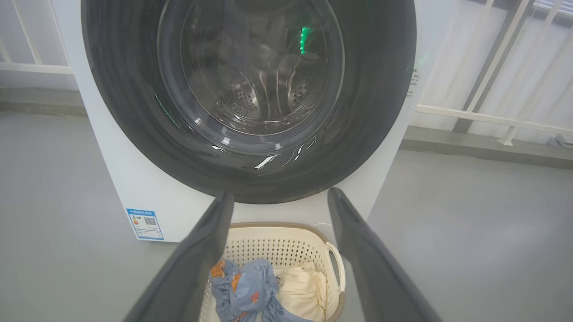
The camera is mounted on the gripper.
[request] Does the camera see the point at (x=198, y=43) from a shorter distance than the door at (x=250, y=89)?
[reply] yes
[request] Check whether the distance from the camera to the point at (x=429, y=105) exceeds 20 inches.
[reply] yes
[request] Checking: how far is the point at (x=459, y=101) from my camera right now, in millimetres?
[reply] 1330 millimetres
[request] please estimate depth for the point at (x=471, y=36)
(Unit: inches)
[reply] 44.9 inches
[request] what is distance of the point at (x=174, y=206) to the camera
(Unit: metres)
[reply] 0.505 metres
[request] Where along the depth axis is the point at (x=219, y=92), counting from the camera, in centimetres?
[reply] 41.1 centimetres
